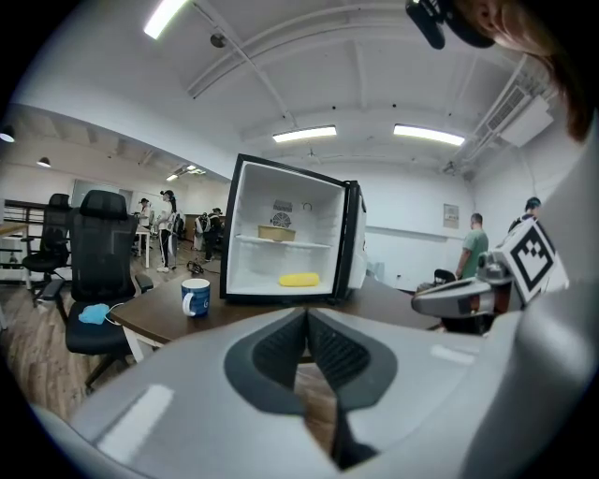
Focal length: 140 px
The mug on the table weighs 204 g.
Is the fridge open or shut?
Open

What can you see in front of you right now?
I see a mini fridge and a mug on a table in a white-walled room, with office chairs and several people around.

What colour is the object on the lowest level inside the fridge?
Yellow

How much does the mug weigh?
The mug weighs 204 g.

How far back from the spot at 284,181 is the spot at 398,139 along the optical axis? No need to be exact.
1.8 meters.

